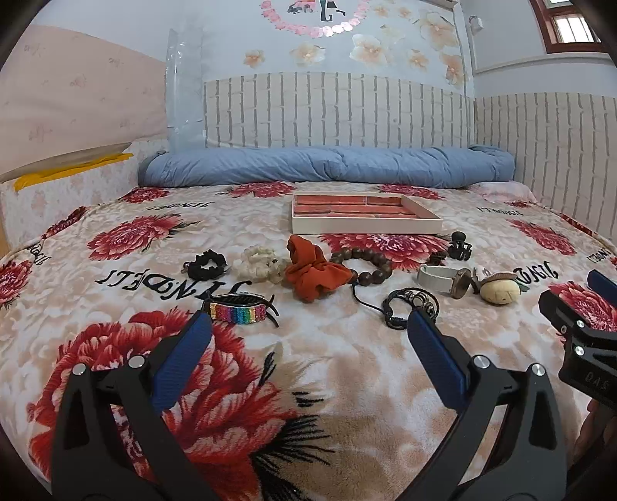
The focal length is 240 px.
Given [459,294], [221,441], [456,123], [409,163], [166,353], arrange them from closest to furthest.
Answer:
1. [166,353]
2. [221,441]
3. [459,294]
4. [409,163]
5. [456,123]

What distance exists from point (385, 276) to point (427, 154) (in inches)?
39.62

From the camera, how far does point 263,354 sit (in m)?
0.195

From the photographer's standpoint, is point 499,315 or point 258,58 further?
point 258,58

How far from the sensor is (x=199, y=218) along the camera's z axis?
556mm

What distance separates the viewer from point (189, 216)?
574 mm

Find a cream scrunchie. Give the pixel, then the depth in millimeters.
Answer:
(259, 262), 326 millimeters

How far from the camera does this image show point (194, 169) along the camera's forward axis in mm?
956

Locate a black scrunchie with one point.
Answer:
(206, 264)

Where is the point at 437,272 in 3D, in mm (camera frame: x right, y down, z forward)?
(188, 39, 311)

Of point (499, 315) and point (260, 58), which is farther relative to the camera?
point (260, 58)

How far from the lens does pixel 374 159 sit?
0.995 meters

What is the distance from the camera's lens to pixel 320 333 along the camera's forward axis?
22.5 centimetres

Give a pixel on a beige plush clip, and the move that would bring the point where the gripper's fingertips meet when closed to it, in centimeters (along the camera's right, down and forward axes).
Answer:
(500, 291), offset (24.0, 2.3, 9.1)

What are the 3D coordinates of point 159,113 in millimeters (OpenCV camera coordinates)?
(-880, -776, 1041)

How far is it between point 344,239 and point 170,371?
1.299 feet

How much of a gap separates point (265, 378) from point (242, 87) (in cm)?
150.4

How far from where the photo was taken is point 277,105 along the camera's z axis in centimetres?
123.4

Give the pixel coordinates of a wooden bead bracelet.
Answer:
[366,264]

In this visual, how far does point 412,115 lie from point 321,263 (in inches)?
56.65

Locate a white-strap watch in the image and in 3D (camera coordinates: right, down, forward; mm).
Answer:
[447,280], at (181, 46, 270)

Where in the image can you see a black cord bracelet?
[409, 306]

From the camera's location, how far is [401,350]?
19.5cm
